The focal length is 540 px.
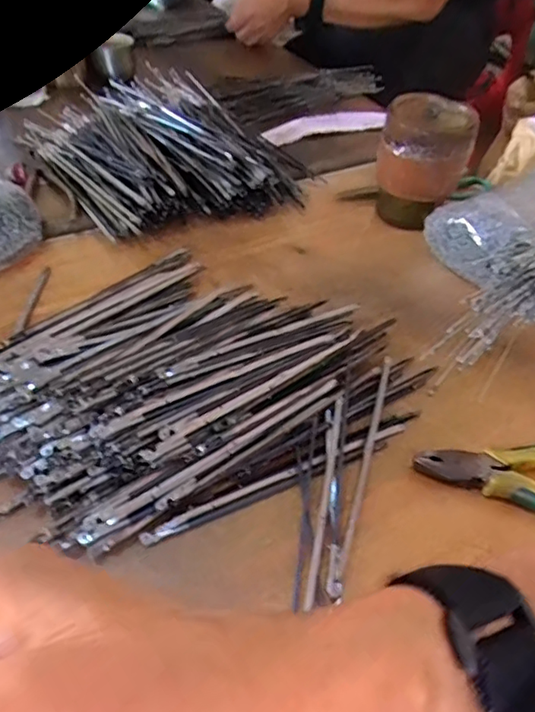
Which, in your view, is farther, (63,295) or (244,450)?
(63,295)

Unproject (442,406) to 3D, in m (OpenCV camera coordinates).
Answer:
(0.129, 0.037, 0.399)

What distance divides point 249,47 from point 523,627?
3.404ft

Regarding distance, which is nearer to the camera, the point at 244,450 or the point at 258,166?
the point at 244,450

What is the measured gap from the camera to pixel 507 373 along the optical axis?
1.404 ft

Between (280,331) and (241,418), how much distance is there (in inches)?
3.18

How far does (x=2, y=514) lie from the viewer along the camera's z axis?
1.046 ft

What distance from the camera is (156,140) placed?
0.570 meters

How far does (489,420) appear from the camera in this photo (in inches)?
15.48

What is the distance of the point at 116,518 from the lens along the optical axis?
30.5cm

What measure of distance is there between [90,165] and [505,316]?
42.7 centimetres

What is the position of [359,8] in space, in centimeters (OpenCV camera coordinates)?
(17.3, -65.1, 101.5)

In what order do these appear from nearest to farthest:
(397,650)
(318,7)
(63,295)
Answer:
(397,650) → (63,295) → (318,7)

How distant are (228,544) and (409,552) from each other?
10.8 cm

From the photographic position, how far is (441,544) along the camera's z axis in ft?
1.085

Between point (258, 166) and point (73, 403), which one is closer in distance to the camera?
point (73, 403)

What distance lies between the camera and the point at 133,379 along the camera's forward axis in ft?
1.127

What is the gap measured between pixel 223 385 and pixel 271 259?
0.196m

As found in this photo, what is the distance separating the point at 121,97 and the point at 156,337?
39.9cm

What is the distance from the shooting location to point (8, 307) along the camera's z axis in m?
0.448

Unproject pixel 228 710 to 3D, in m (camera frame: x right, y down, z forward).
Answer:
(-0.007, 0.064, 0.098)

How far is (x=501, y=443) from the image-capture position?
1.262 ft

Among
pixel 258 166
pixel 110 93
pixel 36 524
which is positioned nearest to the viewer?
pixel 36 524
